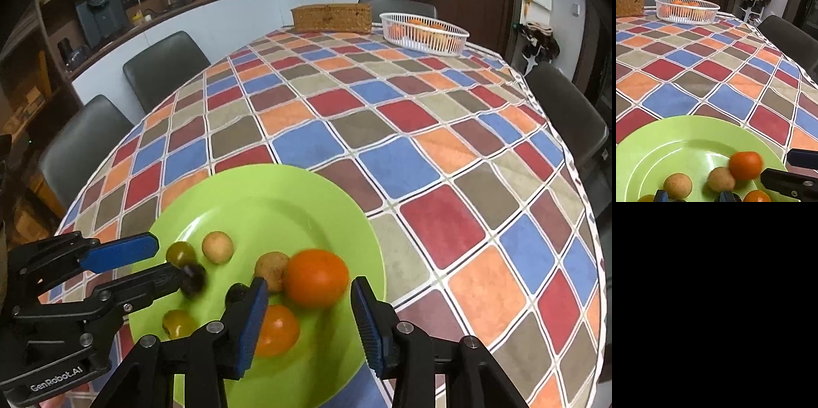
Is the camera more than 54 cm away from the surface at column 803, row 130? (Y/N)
N
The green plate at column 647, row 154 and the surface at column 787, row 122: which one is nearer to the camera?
The green plate at column 647, row 154
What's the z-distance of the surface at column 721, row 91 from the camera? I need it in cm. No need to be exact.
About 34 cm
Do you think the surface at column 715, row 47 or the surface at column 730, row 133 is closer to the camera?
The surface at column 730, row 133
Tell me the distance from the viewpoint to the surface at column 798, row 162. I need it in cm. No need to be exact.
About 17 cm
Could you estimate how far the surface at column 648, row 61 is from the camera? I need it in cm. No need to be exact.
About 38 cm
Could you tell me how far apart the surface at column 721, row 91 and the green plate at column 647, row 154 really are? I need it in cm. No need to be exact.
About 19 cm
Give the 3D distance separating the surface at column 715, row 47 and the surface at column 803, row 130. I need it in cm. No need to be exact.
About 32 cm
